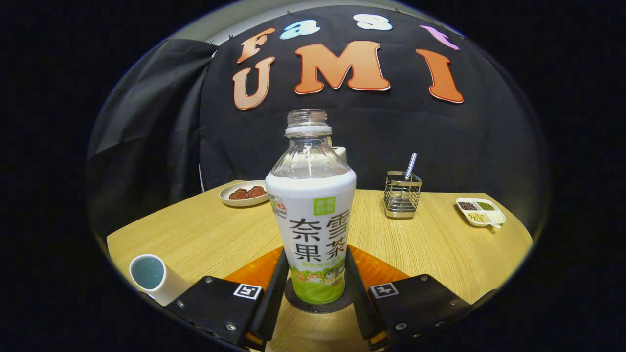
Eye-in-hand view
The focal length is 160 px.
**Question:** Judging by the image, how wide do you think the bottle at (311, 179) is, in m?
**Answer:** Around 0.05 metres

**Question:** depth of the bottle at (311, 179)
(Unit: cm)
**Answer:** Around 8 centimetres

